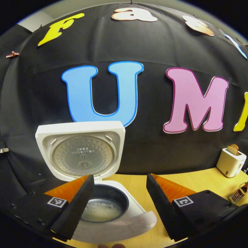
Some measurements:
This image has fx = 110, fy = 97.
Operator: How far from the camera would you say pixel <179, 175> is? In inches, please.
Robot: 21.8 in from the camera.
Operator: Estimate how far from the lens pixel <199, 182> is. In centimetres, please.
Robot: Estimated at 45.4 cm.
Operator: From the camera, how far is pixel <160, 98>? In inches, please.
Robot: About 15.9 in from the camera.
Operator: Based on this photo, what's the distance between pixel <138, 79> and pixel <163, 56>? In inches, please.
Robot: Somewhere around 6.3 in.
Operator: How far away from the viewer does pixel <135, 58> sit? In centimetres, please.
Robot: Its depth is about 35.5 cm.
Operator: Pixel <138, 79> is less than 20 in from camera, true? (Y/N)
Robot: Y
